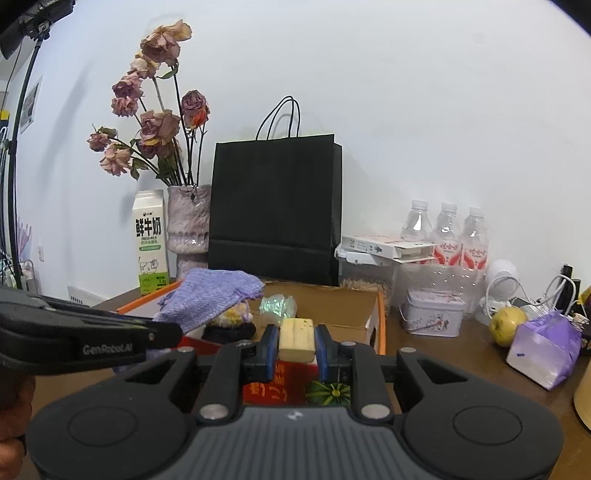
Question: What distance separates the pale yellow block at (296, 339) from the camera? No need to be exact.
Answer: 12 cm from the camera.

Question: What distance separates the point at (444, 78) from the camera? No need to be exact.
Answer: 42 cm from the camera.

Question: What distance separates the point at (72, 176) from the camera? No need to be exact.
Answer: 82 cm from the camera.

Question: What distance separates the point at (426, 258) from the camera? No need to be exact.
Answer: 41 cm from the camera.

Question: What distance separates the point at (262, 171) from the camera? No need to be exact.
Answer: 48 cm from the camera.

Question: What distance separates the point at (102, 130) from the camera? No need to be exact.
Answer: 49 cm from the camera.

